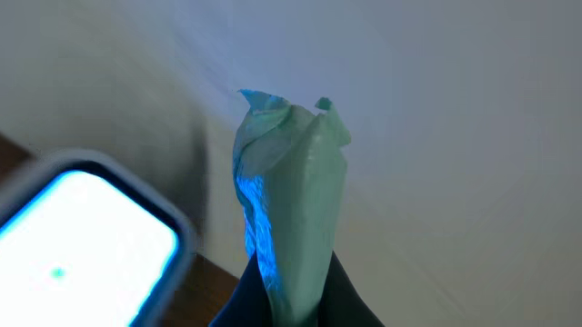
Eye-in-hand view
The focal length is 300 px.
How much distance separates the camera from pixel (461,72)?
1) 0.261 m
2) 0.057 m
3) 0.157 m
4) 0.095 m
3)
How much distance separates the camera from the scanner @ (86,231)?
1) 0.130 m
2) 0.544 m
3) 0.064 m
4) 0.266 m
1)
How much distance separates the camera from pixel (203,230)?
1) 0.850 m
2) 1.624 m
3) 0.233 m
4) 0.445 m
3)
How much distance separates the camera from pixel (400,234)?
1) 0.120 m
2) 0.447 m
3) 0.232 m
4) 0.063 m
3)
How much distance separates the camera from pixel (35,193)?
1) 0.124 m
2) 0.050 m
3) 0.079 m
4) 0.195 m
1)
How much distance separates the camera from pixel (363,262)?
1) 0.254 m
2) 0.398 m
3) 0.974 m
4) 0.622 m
1)
